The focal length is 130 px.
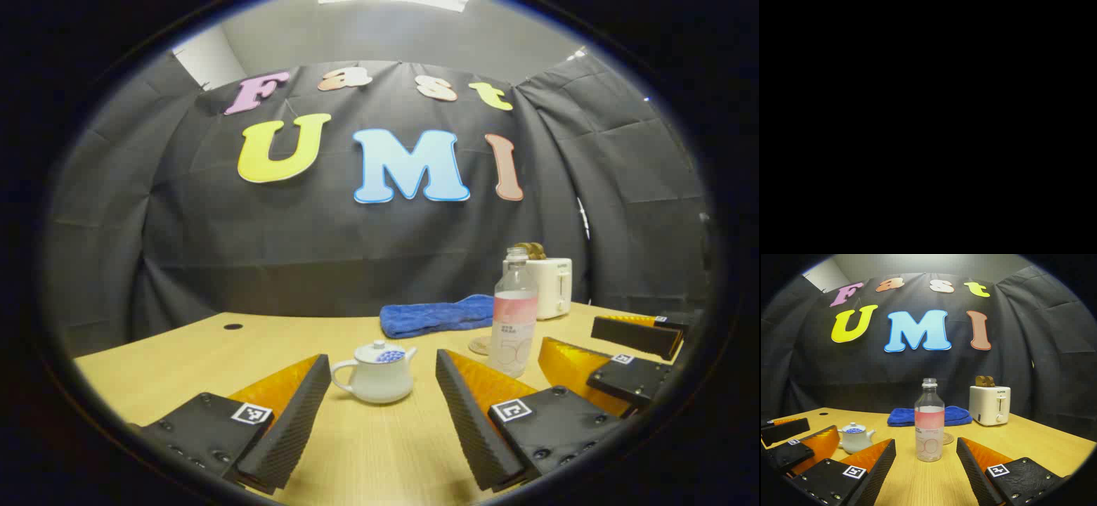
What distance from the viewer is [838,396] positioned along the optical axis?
59.7 cm

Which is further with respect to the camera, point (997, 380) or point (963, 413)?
point (997, 380)

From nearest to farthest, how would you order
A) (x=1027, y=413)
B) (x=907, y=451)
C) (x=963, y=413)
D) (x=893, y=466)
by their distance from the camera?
(x=893, y=466) → (x=907, y=451) → (x=963, y=413) → (x=1027, y=413)

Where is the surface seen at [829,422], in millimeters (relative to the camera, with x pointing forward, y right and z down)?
(386, -437, 201)

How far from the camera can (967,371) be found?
651 mm

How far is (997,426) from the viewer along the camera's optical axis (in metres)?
0.40

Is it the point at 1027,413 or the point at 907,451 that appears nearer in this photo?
the point at 907,451

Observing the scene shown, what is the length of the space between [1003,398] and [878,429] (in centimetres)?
46.3

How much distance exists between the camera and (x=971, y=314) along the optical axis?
2.275 ft

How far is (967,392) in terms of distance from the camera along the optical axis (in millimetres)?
643

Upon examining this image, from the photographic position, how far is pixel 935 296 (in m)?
0.70

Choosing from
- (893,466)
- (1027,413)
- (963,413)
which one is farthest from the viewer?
(1027,413)

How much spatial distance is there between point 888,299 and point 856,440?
0.93 meters

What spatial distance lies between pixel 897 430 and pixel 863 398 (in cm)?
34.4

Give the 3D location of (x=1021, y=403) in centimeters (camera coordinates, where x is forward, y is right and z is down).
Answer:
(66.0, 63.8, 16.4)

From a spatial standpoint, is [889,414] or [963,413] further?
[889,414]

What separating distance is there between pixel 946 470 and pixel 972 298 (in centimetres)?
110.0

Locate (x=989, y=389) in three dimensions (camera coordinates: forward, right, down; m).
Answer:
(0.406, 0.215, 0.033)

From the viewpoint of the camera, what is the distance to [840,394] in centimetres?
59.9

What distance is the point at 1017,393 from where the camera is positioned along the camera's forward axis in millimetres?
662

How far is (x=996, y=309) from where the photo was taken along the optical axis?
70.8 centimetres

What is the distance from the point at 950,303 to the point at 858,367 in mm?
751

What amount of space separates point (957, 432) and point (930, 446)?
0.20 metres
